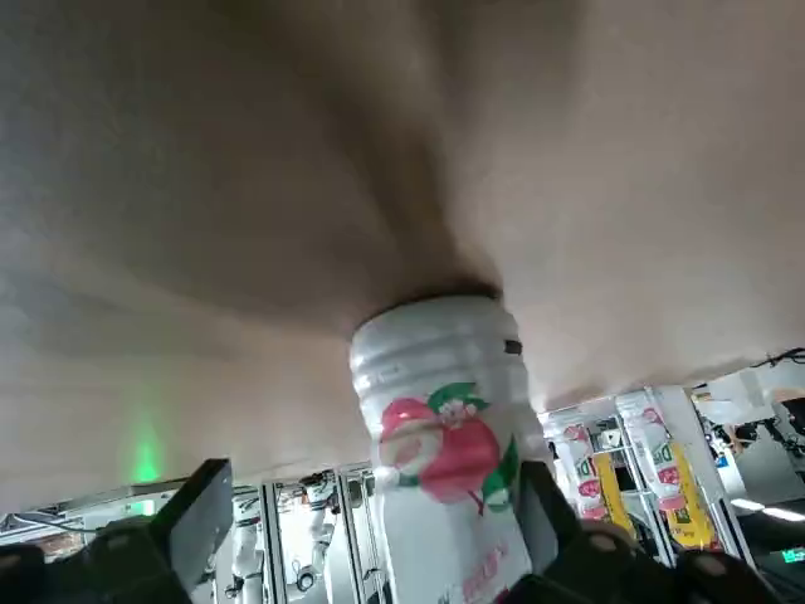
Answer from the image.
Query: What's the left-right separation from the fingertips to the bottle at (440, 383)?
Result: 20 mm right.
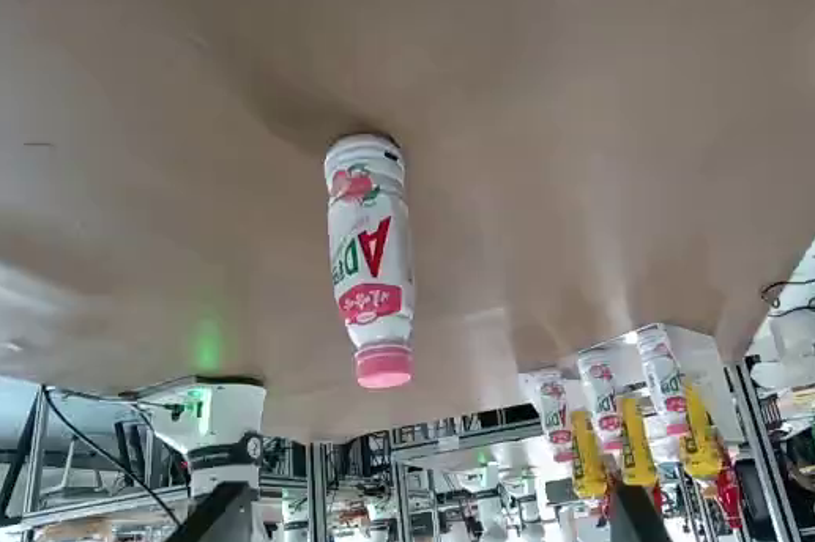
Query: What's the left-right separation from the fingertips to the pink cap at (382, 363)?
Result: 58 mm left.
